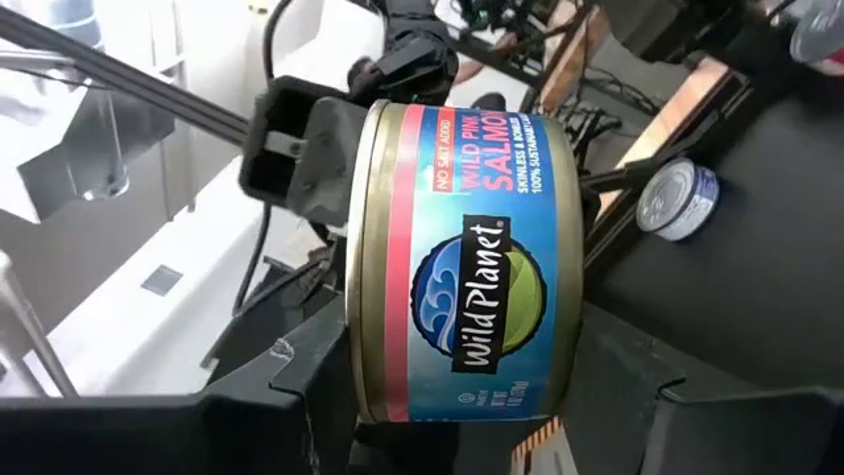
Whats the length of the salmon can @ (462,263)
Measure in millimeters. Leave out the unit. 67
